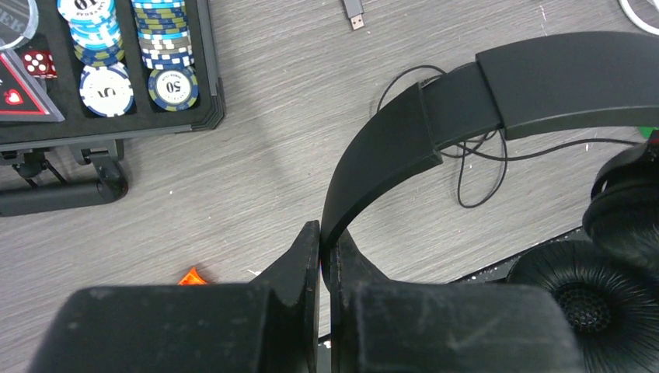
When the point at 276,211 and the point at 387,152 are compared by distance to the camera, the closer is the point at 387,152.
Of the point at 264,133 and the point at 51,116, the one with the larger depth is the point at 264,133.
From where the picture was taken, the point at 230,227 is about 35.6 centimeters away.
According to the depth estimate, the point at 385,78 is 35.9 centimeters from the camera.
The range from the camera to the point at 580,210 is 42.8 centimeters.
